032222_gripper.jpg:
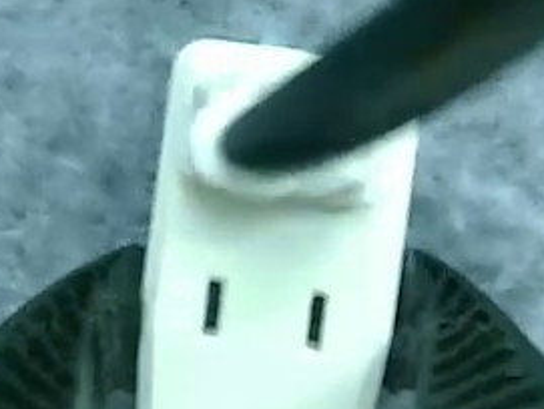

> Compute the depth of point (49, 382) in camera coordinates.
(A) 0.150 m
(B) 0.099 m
B
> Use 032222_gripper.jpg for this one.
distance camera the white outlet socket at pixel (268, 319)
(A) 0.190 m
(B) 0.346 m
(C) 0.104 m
C
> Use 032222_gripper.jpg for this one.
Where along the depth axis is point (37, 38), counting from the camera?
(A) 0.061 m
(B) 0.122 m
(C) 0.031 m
B
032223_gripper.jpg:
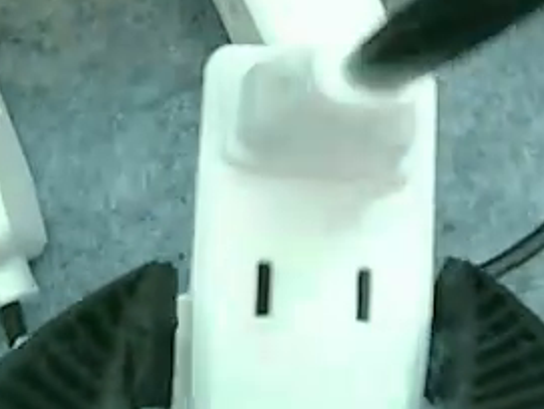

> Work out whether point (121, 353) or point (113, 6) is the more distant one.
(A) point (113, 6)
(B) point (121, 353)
A
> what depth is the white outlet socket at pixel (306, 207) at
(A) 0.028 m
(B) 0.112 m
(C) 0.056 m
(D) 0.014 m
B
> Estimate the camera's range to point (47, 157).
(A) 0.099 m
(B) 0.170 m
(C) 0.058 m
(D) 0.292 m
B
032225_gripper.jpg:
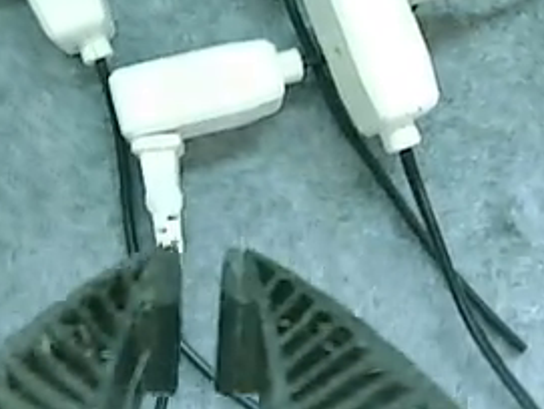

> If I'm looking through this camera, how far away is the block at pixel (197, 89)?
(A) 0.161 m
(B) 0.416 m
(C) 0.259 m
C
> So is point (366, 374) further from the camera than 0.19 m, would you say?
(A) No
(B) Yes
A
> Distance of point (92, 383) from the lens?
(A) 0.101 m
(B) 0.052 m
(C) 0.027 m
A
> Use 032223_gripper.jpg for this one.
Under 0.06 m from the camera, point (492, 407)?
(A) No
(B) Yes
A
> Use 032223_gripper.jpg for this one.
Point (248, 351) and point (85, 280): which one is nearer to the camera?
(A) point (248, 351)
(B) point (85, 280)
A
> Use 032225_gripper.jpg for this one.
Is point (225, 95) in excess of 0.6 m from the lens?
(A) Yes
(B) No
B
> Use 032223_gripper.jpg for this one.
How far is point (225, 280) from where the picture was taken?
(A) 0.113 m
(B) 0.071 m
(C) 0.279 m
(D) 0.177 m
A
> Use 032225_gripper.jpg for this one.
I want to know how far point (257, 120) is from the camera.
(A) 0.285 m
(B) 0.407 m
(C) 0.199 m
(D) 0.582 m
A
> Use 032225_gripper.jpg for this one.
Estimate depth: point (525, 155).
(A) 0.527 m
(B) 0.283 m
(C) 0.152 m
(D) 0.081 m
B
